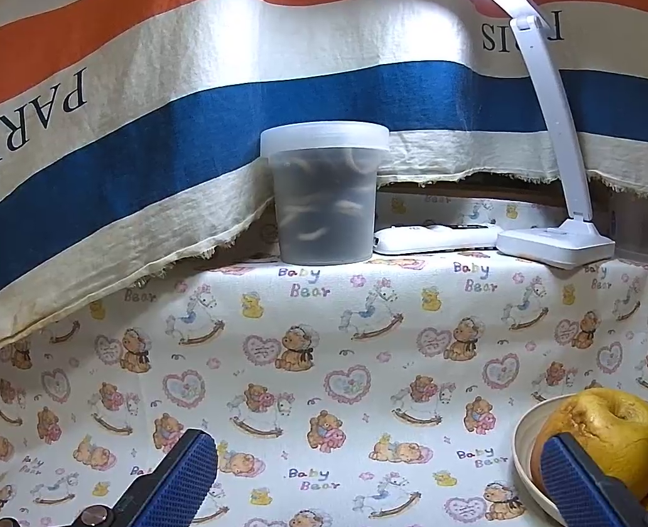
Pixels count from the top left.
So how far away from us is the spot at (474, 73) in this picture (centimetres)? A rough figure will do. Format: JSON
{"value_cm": 34}
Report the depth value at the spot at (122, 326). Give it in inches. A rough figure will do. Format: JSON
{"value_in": 11}
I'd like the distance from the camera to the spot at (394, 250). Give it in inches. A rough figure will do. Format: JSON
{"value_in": 13}
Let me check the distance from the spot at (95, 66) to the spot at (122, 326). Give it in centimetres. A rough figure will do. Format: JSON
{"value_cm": 20}
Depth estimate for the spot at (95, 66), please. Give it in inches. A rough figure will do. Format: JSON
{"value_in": 9}
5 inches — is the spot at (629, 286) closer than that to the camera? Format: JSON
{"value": false}
